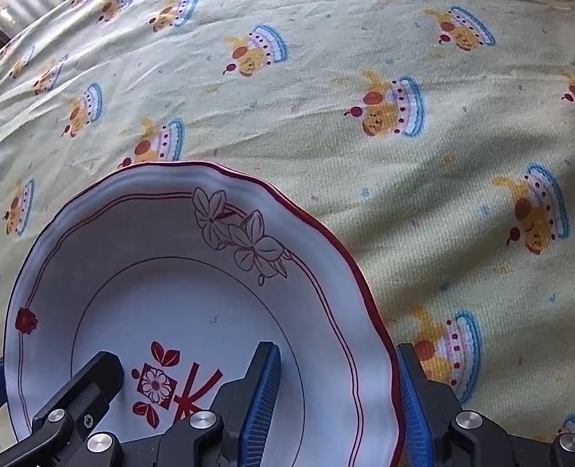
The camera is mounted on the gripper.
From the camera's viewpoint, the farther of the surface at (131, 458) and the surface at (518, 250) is the surface at (518, 250).
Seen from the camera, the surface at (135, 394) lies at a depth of 129 mm.
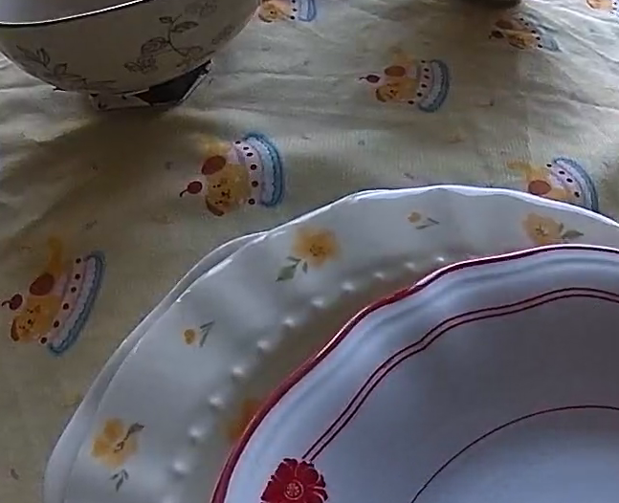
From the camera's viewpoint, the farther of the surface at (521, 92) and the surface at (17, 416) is the surface at (521, 92).
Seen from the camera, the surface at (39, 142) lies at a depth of 223 mm.
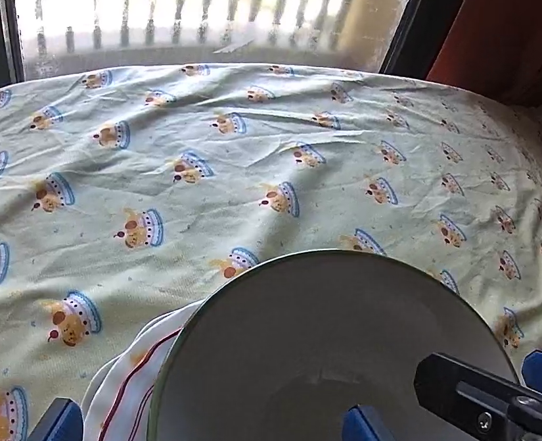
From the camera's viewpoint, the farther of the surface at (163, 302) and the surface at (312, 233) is the surface at (312, 233).
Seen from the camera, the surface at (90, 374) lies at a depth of 204 mm.
